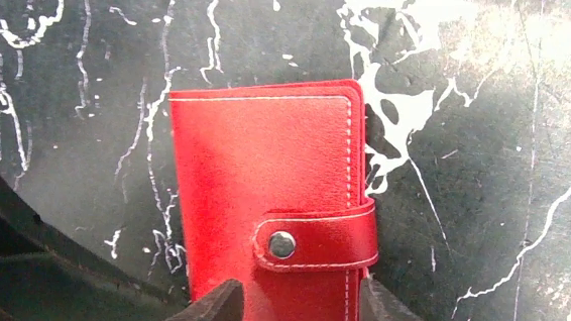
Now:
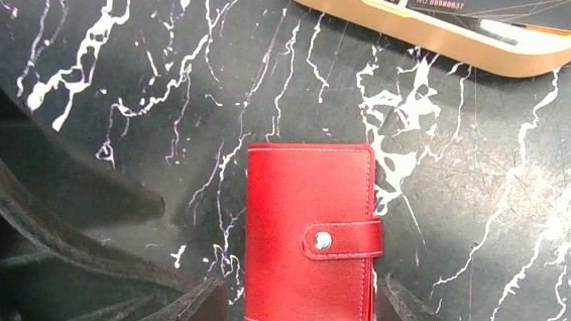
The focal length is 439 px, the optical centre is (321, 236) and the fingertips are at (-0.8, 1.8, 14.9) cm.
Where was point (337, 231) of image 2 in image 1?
[302, 230]
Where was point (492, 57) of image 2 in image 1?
out of view
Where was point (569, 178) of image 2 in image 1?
out of view
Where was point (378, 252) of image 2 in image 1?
[367, 260]
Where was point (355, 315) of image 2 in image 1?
out of view
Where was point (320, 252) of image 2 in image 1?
[279, 262]
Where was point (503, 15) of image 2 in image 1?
out of view
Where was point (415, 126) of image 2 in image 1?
[431, 44]
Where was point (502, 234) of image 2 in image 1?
out of view
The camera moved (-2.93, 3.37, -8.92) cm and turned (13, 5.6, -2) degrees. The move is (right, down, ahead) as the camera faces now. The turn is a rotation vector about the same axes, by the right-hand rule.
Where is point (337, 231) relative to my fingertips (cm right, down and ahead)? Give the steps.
In image 1: (302, 230)
Lens distortion: small
Corrected for the turn = (302, 230) rotated by (-13, -5.6, 2) degrees = (256, 330)
Disparity in y = 330 - 231 = 99 px
Pixels from centre = 330 - 236 = 94 px
Depth = (focal length * move down - pixels from centre * move ahead) / disparity = (439 * 3.37 - 94 * (-8.92)) / 99 = (1479.43 - (-838.48)) / 99 = 2317.91 / 99 = 23.4 cm
Right of the camera = (x - centre x) * depth / focal length = (337 - 321) * 23.4 / 439 = 0.9 cm
Down from the camera = (y - centre y) * depth / focal length = (231 - 236) * 23.4 / 439 = -0.3 cm
From the fingertips = (right, down, depth) - fingertips = (0.9, -0.3, 23.4) - (-0.8, 1.8, 14.9) = (1.7, -2.1, 8.5) cm
Between the fingers? no
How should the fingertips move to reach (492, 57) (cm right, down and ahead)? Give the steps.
In image 1: out of view, so can't triangulate
Depth by eye ≈ 20.8 cm
Right of the camera ≈ 8.2 cm
Down from the camera ≈ -8.6 cm
From the fingertips = (right, down, depth) - fingertips = (8.2, -8.6, 20.8) - (-0.8, 1.8, 14.9) = (9.0, -10.4, 5.9) cm
Between the fingers? no
